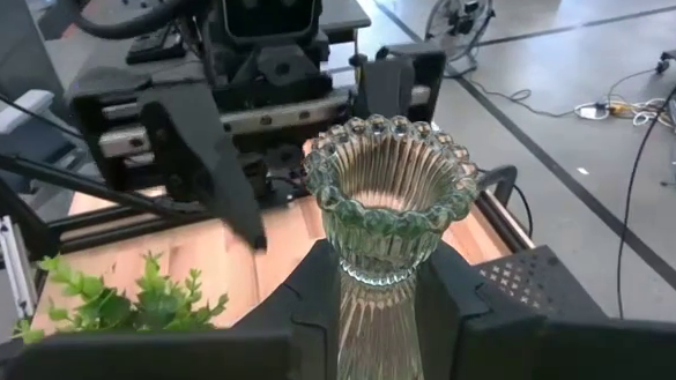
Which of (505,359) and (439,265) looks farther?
(439,265)

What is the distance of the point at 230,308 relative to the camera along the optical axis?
0.54 m

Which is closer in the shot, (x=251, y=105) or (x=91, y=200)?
(x=251, y=105)

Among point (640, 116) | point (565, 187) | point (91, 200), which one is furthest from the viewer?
point (640, 116)

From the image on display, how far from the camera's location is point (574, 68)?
102.99 inches

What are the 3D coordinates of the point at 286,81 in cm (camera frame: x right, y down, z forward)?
(-2.6, -5.5, 18.9)

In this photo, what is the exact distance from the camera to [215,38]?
7.25 inches

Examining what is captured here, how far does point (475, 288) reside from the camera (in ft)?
0.24

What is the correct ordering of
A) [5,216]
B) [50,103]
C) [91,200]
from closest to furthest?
[5,216] → [91,200] → [50,103]

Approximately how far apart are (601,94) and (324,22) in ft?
7.38

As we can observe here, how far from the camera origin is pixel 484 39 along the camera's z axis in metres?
3.04

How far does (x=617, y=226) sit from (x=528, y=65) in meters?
1.51

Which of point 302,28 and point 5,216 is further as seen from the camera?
point 5,216

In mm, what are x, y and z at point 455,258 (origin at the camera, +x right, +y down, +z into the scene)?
(28, 16, 89)

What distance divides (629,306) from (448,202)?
1716 mm

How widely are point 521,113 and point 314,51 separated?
2.39m

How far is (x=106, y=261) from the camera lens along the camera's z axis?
0.62m

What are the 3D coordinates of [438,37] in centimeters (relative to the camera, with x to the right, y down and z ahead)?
(68.6, -104.3, 255.4)

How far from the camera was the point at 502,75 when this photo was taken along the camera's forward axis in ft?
8.59

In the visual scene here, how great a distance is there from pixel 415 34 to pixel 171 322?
3227 millimetres

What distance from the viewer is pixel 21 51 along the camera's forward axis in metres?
1.47

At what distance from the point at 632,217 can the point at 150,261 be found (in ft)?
6.57

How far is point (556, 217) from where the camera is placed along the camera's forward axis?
169.0cm
